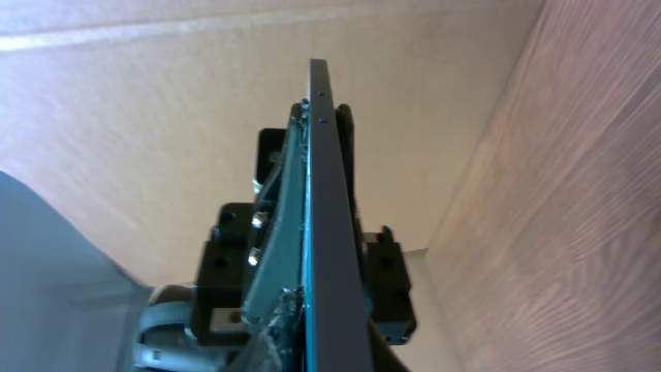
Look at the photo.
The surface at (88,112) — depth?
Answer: approx. 0.448 metres
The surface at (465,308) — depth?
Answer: approx. 0.770 metres
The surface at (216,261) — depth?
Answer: approx. 0.168 metres
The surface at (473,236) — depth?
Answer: approx. 0.678 metres
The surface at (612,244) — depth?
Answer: approx. 0.369 metres
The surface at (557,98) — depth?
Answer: approx. 0.413 metres
